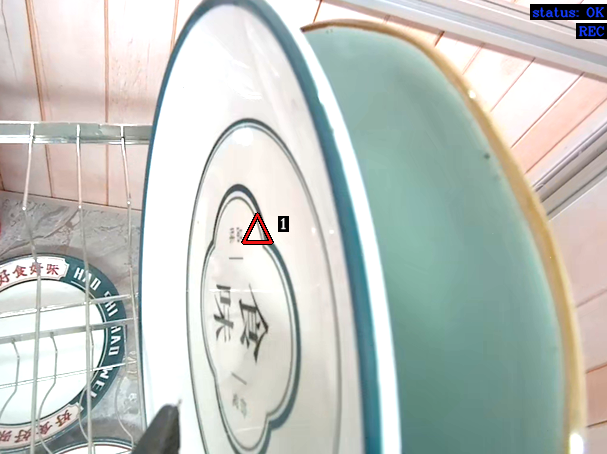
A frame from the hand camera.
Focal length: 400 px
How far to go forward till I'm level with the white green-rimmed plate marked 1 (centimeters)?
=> 6
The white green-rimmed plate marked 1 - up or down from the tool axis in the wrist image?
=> up
